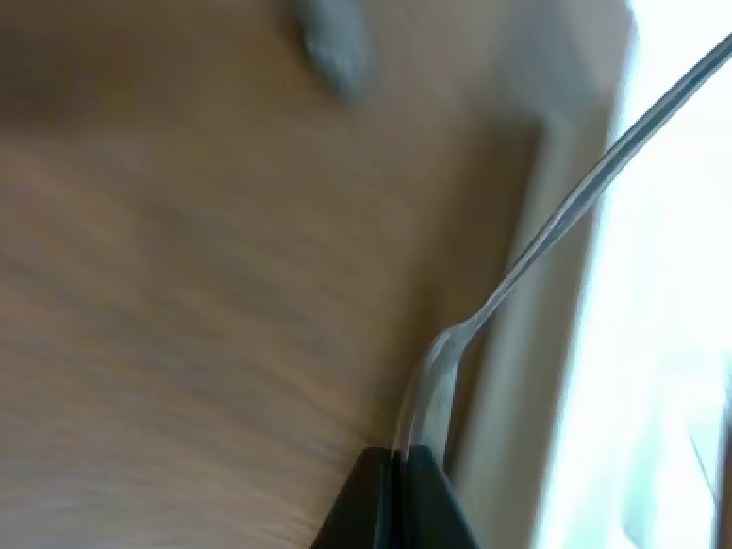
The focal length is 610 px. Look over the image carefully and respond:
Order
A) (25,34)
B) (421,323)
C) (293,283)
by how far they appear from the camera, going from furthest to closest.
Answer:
(421,323) → (293,283) → (25,34)

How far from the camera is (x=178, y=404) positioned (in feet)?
0.468

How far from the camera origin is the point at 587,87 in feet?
1.208

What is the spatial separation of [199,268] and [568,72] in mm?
273

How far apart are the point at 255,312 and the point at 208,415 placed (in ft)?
0.092

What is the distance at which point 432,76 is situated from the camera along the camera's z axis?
226mm

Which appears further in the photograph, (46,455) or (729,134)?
(729,134)

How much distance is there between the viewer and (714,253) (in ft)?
2.194

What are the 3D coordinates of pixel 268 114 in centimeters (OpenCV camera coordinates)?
(-2.5, -4.2, 16.2)

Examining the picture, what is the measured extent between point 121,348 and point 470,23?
0.627 feet

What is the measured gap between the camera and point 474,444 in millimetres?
252

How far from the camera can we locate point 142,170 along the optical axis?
5.27 inches

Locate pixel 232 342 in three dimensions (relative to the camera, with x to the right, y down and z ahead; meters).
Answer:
(-0.033, 0.017, 0.154)

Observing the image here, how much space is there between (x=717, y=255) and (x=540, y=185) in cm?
48.5

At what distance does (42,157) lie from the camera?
0.117 m

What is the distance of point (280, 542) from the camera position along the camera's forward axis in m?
0.169

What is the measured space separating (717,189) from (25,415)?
0.631 metres

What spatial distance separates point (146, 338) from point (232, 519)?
0.054m

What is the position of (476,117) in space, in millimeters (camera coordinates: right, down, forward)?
(47, -66, 254)

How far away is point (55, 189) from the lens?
0.119 metres

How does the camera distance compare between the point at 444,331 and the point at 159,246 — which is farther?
the point at 444,331

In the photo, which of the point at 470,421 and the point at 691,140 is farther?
the point at 691,140

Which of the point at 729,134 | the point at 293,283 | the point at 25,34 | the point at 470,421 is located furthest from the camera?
the point at 729,134
